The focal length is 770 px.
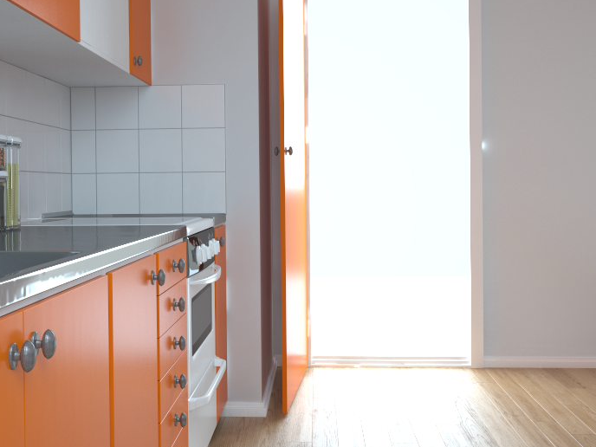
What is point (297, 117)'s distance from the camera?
371 cm

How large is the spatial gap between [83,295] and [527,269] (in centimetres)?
329

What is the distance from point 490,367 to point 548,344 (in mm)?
333

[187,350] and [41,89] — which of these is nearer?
[187,350]

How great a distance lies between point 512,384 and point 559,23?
6.18ft

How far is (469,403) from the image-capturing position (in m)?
3.49

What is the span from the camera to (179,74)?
3238mm

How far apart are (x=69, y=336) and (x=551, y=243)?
11.2ft

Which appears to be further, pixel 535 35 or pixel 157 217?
pixel 535 35

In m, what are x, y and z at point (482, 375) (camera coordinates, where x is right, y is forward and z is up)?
(0.93, 3.99, -0.77)

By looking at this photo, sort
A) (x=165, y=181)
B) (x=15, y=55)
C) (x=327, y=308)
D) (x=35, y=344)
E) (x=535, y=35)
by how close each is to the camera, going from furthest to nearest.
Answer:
1. (x=327, y=308)
2. (x=535, y=35)
3. (x=165, y=181)
4. (x=15, y=55)
5. (x=35, y=344)

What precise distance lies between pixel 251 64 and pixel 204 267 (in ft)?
3.59

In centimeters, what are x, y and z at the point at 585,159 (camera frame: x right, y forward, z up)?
(151, 412, 34)

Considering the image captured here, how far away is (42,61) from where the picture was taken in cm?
258

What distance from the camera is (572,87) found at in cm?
410

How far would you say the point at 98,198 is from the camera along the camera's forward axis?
10.7 ft

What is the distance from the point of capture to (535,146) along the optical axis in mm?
4121

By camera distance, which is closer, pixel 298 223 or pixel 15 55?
pixel 15 55

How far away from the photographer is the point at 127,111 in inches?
128

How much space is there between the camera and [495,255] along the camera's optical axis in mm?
4155

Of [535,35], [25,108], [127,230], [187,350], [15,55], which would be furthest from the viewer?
[535,35]

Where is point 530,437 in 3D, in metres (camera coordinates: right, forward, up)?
(0.89, 3.04, -0.82)

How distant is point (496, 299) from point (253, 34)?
6.48 feet
